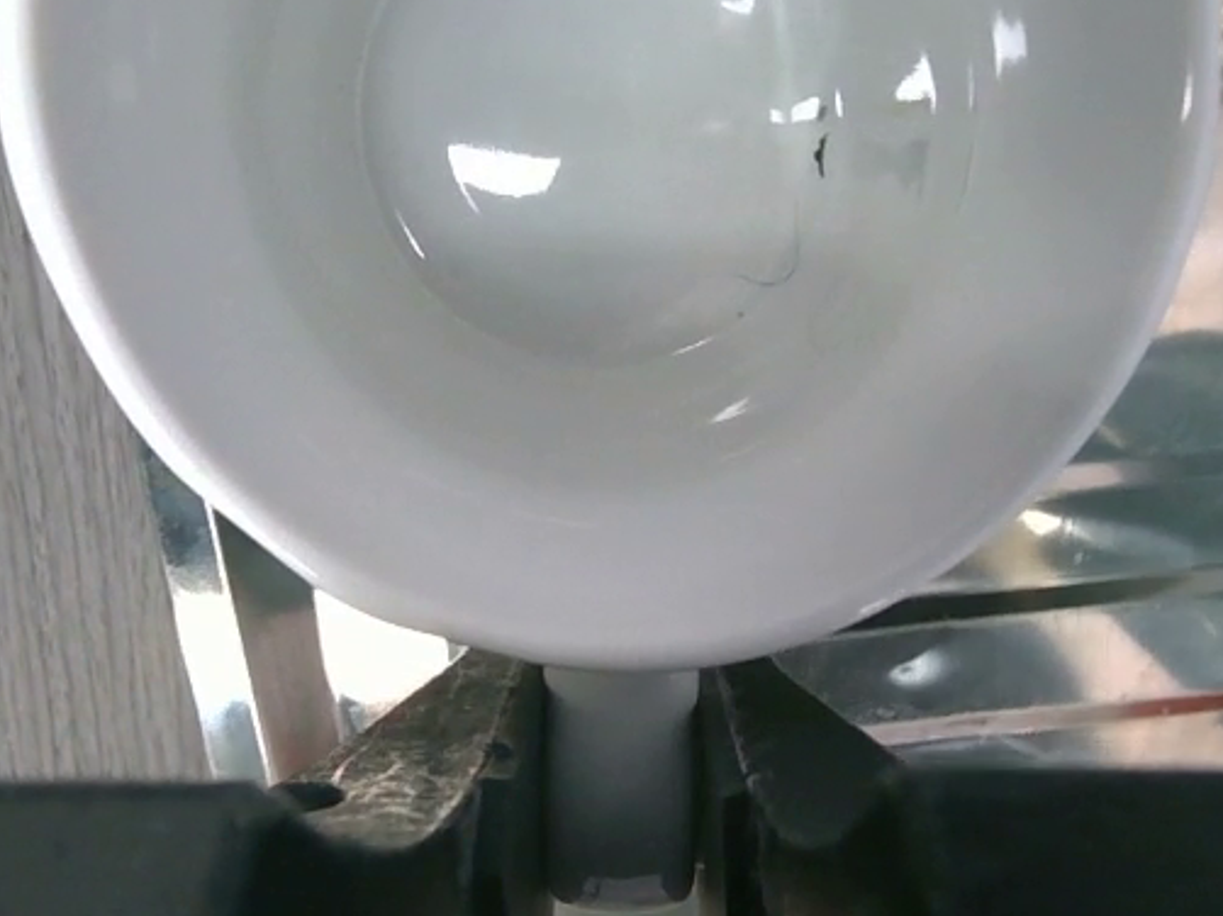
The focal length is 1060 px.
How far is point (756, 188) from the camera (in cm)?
14.4
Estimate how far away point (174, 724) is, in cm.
18.9
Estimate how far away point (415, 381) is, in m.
0.116
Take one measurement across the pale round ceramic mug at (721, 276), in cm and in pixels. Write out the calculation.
Physical size ≈ 8.7 cm
Opposite edges: (49, 276), (1173, 276)
Size in pixels = 1173 - 49 = 1124 px
